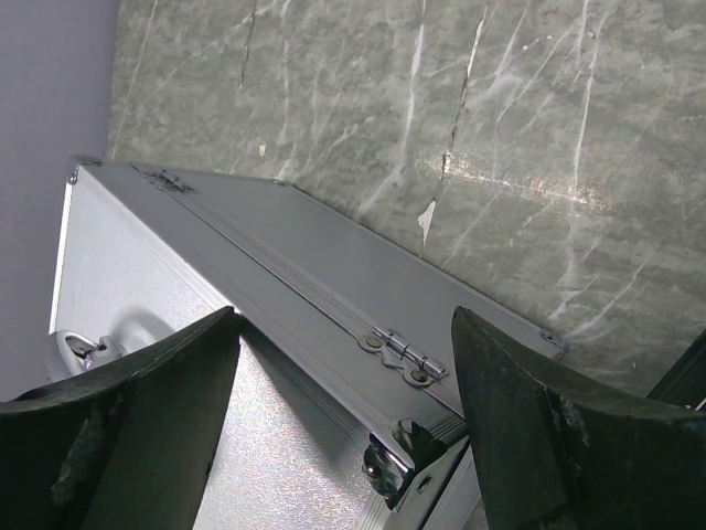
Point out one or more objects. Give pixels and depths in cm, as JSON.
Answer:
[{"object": "hinge", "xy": [403, 356], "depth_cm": 16.0}]

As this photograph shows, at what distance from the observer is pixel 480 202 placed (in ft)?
0.855

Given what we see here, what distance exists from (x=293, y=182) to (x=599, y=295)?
24.0 cm

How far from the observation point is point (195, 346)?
109mm

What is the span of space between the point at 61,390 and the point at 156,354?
0.023 metres

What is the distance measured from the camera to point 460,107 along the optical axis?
265 millimetres

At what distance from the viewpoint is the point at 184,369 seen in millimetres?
102

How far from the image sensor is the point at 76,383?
0.082 m

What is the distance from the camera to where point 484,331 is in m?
0.117

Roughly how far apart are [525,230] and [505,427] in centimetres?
17.3

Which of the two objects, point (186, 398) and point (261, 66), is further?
point (261, 66)

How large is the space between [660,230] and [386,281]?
5.28 inches

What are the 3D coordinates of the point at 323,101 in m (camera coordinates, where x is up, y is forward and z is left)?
(0.125, 0.334, 0.029)

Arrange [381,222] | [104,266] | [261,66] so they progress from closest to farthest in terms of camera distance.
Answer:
[104,266] → [381,222] → [261,66]

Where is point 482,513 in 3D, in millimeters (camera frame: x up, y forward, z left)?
(-157, 268, -76)

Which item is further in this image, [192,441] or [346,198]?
[346,198]

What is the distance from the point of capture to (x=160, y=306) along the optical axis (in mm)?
186

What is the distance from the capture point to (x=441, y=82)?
272 millimetres
